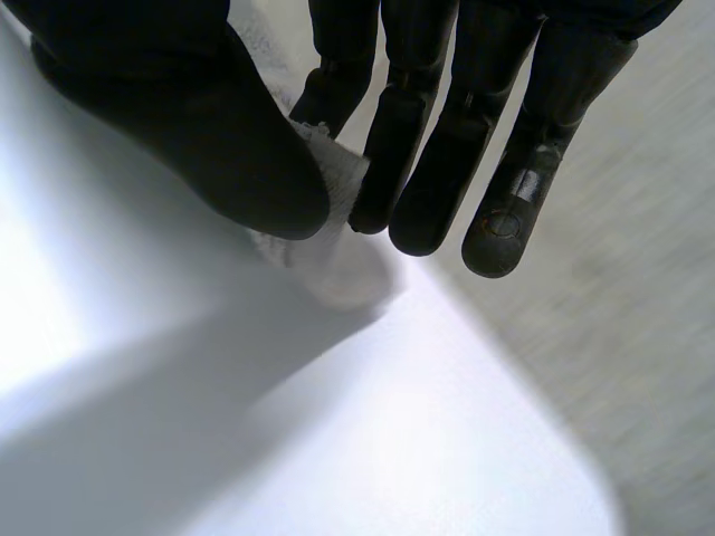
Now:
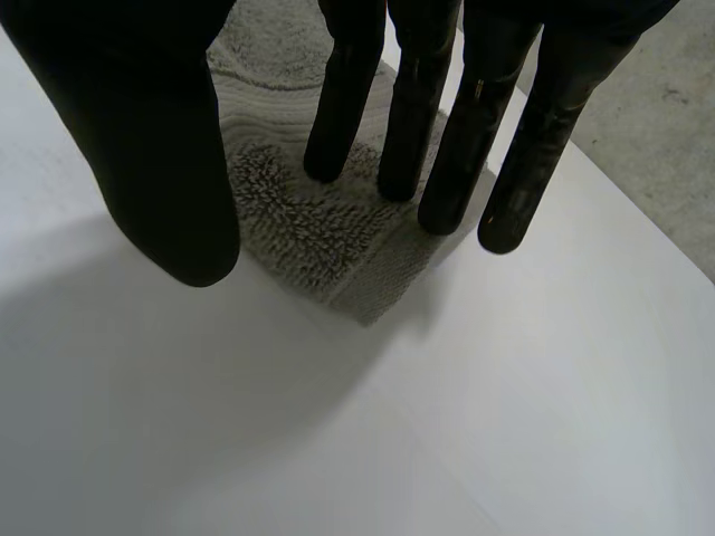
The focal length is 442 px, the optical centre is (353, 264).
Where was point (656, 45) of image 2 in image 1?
[550, 259]
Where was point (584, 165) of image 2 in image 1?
[488, 356]
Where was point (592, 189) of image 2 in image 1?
[490, 388]
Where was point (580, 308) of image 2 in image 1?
out of view
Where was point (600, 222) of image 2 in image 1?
[489, 436]
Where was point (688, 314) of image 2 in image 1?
out of view
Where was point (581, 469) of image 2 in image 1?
out of view
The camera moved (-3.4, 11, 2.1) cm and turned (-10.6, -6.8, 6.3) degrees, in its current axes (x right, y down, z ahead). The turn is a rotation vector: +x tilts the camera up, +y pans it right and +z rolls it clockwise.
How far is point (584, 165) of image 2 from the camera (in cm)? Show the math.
Match in image 1: (488, 356)
Lens distortion: small
Corrected for the turn = (488, 356) rotated by (10.6, 6.8, -6.3) degrees = (550, 257)
Disparity in y = 257 - 165 = 92 px
Pixels from centre = 257 - 264 = -7 px
Depth = (focal length × move down - pixels from centre × move ahead) / disparity = (442 × 11 - (-7) × 2.1) / 92 = (4862 - (-14.7)) / 92 = 4876.7 / 92 = 53.0 cm
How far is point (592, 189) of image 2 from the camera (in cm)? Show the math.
Match in image 1: (490, 388)
Lens distortion: small
Corrected for the turn = (490, 388) rotated by (10.6, 6.8, -6.3) degrees = (553, 288)
Disparity in y = 288 - 189 = 99 px
Pixels from centre = 288 - 264 = 24 px
Depth = (focal length × move down - pixels from centre × move ahead) / disparity = (442 × 11 - 24 × 2.1) / 99 = (4862 - 50.4) / 99 = 4811.6 / 99 = 48.6 cm
